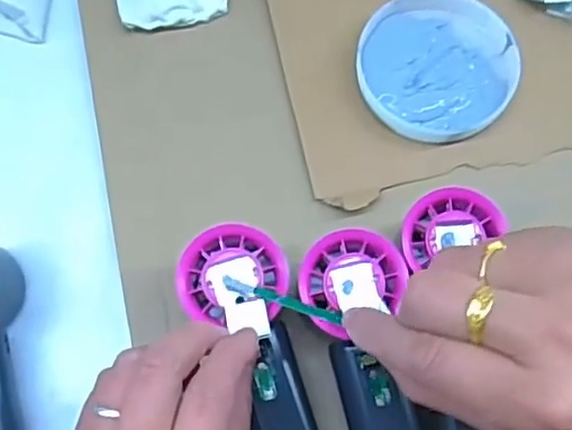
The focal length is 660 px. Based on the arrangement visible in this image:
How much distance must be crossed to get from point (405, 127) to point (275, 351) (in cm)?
16.5

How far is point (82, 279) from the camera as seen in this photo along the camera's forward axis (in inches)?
15.37

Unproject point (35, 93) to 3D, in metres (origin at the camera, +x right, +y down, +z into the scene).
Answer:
(-0.162, -0.078, 0.434)

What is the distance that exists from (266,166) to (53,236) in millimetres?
136

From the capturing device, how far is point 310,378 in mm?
373

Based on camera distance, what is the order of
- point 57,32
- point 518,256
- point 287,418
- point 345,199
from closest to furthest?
point 518,256
point 287,418
point 345,199
point 57,32

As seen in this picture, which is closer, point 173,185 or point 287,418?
point 287,418

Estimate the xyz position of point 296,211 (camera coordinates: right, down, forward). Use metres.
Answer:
(0.006, -0.002, 0.403)

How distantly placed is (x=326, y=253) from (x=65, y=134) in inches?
7.56

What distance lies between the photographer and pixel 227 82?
43.3cm

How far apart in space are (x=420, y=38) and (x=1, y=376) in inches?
12.81

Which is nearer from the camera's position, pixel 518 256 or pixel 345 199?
pixel 518 256

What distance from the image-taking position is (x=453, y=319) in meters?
0.221

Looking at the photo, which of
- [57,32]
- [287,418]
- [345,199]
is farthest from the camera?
[57,32]

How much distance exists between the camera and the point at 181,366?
0.275 metres

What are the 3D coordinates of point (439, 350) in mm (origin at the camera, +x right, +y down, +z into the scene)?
(54, 47, 226)

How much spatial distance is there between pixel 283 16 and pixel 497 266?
269 mm

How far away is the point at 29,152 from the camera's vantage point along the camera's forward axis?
42.1cm

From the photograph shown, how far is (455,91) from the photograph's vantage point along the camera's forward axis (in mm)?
422

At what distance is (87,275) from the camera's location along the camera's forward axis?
392 millimetres

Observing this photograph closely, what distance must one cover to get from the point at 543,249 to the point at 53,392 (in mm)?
277

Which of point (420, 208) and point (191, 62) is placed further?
point (191, 62)

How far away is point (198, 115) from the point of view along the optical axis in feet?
1.395
